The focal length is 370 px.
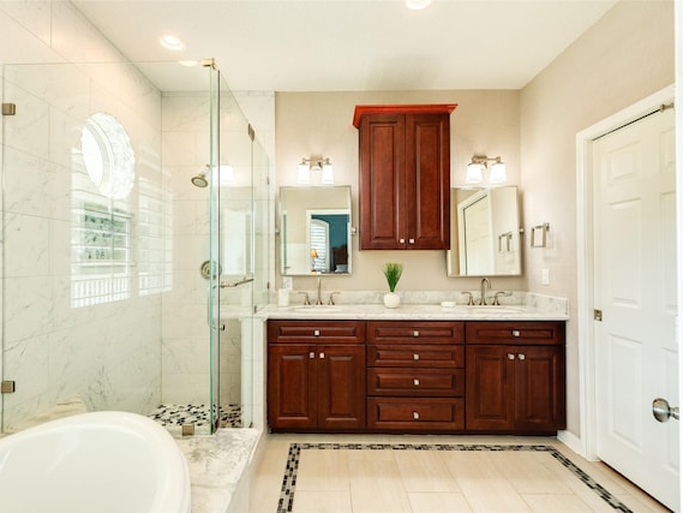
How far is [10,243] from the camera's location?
1566 mm

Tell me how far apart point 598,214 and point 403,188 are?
1292mm

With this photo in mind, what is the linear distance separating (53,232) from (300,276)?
1855mm

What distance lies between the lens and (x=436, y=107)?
9.61 ft

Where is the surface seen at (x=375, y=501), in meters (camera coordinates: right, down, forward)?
(0.18, 1.30, 1.97)

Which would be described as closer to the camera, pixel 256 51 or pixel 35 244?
pixel 35 244

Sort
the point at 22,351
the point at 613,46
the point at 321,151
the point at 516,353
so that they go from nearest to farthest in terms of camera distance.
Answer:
the point at 22,351 < the point at 613,46 < the point at 516,353 < the point at 321,151

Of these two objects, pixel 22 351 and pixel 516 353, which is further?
pixel 516 353

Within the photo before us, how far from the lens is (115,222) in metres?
1.87

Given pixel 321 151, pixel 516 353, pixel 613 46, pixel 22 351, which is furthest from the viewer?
pixel 321 151

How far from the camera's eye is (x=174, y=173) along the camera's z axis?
2.01 m

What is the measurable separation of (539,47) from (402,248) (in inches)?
66.4

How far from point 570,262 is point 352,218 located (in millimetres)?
1647

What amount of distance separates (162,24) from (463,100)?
2.41 metres

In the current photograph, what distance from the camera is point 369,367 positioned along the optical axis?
267 centimetres

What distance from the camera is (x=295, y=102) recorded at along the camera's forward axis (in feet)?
10.6

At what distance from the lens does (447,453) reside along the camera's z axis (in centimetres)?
248

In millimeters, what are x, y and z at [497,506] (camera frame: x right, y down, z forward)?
(809, 1300, 1962)

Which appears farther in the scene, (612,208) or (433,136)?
(433,136)

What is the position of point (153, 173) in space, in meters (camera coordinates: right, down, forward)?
(-1.04, -0.45, 1.98)

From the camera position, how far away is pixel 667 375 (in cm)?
193

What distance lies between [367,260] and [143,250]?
1.82 metres

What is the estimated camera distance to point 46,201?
67.1 inches
